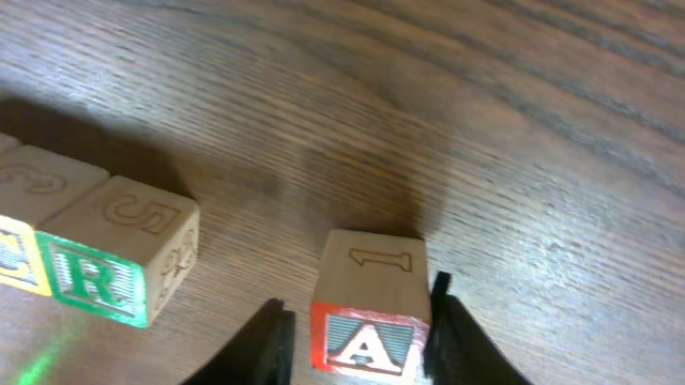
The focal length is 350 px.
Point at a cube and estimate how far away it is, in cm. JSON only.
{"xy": [118, 244], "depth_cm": 9.2}
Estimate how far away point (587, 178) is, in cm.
9.0
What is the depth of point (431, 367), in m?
0.085
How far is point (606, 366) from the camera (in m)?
0.125
